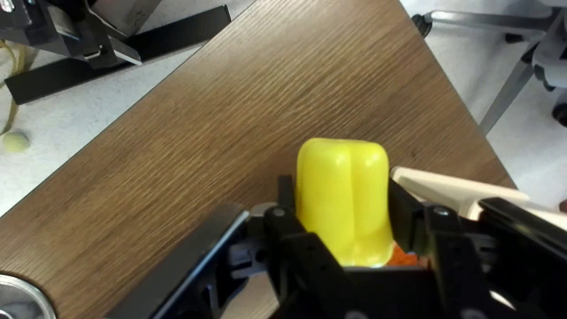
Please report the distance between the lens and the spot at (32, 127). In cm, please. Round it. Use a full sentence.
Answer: The estimated depth of the spot at (32, 127) from the camera is 88 centimeters.
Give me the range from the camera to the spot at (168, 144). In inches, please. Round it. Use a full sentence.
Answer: From where the picture was taken, the spot at (168, 144) is about 11 inches away.
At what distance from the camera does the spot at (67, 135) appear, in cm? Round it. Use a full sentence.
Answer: The distance between the lens and the spot at (67, 135) is 90 centimeters.
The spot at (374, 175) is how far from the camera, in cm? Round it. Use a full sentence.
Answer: In camera coordinates, the spot at (374, 175) has a depth of 15 centimeters.
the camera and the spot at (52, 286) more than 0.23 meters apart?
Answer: Yes
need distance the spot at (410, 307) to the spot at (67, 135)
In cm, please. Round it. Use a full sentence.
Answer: The spot at (410, 307) and the spot at (67, 135) sit about 103 centimeters from each other.
